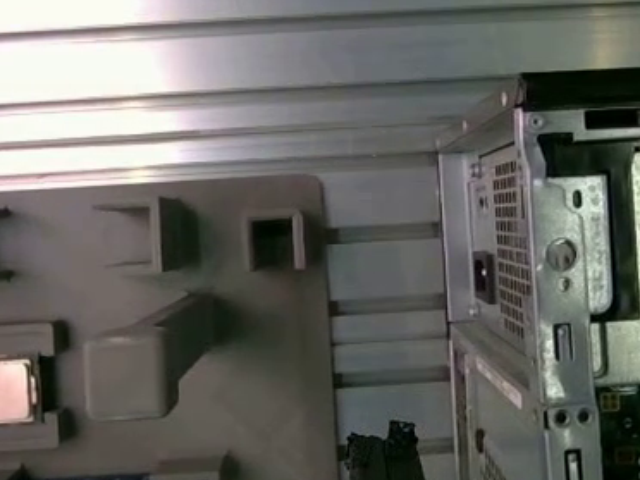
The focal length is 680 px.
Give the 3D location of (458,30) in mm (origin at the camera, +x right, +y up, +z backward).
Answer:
(78, 119, -376)

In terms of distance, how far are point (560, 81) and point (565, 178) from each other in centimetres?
3.0

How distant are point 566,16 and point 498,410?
23.2 centimetres

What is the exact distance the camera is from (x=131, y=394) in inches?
9.26

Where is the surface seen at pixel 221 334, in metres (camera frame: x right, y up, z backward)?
(-0.054, -0.051, -0.376)

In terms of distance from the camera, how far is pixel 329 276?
380mm

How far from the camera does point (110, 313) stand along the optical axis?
37.6 cm

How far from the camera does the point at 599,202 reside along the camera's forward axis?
0.678ft

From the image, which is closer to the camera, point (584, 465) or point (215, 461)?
point (584, 465)

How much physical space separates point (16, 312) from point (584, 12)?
0.358 meters

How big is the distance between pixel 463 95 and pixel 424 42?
3.8 cm

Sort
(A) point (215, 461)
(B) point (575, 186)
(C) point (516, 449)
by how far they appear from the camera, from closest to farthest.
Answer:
(B) point (575, 186)
(C) point (516, 449)
(A) point (215, 461)

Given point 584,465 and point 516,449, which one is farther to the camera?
point 516,449

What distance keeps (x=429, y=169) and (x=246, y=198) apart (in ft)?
0.336

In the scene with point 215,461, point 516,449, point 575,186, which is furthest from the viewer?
point 215,461

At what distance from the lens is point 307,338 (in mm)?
376

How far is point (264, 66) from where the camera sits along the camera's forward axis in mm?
378

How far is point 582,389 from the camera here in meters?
0.207

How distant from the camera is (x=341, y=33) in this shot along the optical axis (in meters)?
0.377

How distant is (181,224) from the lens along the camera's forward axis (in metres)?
0.374

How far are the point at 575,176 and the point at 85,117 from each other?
10.89 inches

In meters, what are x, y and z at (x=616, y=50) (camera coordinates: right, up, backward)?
(0.169, 0.108, -0.375)

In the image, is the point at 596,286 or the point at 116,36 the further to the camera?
the point at 116,36
